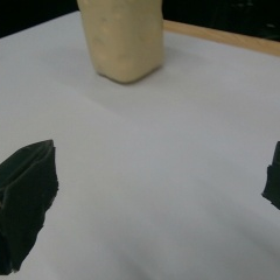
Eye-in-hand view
<question>does the cup at (125, 37) sit further than 15 cm away from the lens</question>
<answer>Yes</answer>
<question>Which of the spot at pixel (260, 206) and the spot at pixel (109, 67) is at the front, depth-wise?</question>
<answer>The spot at pixel (260, 206)</answer>
<question>what depth is the spot at pixel (54, 120) at</question>
<answer>About 29.4 cm</answer>
<question>Is the spot at pixel (34, 208) farther from the camera than the spot at pixel (148, 21), or is it the other way around?</question>
<answer>The spot at pixel (148, 21)</answer>
<question>which is deeper the spot at pixel (22, 219) or the spot at pixel (204, 168)</question>
<answer>The spot at pixel (204, 168)</answer>
<question>Estimate how far the cup at (125, 37) lies from the spot at pixel (260, 206) in the physical scene.</question>
<answer>About 22.4 cm</answer>
<question>Quick check: how far is the spot at pixel (34, 208) from the spot at pixel (148, 21)?</question>
<answer>About 28.2 cm</answer>
